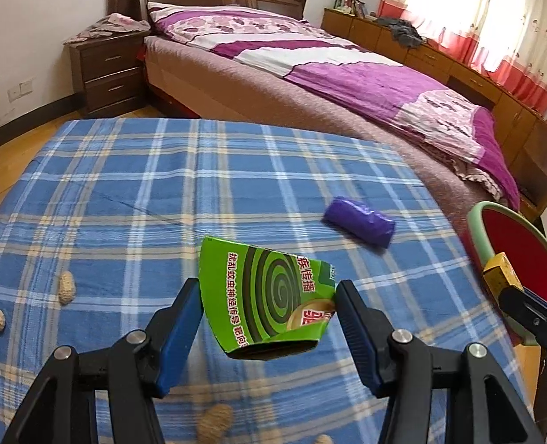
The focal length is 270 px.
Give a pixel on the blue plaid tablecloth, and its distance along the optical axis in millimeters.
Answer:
[143,196], 249 millimeters

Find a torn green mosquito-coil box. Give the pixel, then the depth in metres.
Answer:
(267,301), 0.112 metres

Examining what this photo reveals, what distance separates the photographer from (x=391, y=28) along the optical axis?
2220mm

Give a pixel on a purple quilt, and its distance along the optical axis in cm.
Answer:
[320,68], 90.3 cm

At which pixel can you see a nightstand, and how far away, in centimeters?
(108, 72), 115.0 centimeters

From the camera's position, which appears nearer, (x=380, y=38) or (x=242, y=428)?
(x=242, y=428)

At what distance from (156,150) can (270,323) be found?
0.910 feet

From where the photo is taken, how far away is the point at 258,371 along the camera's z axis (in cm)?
16.3

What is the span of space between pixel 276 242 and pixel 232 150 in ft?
0.488

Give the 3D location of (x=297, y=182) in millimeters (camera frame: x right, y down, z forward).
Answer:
(28, -46, 312)

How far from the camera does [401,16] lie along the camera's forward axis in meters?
2.316

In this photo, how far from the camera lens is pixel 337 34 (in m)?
2.671

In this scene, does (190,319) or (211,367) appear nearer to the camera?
(190,319)

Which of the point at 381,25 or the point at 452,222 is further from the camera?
the point at 381,25

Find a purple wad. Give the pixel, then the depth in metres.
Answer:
(359, 223), 0.261 metres

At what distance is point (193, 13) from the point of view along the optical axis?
1.307m

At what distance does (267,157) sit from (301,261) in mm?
234

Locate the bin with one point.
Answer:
(514, 257)

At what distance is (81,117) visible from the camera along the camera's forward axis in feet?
4.318

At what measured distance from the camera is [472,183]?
2.015 feet

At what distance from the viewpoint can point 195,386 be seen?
0.481 feet

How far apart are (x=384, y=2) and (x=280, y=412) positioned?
3736 mm

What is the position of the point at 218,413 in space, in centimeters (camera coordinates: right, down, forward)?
(-3.2, 11.3, 12.8)
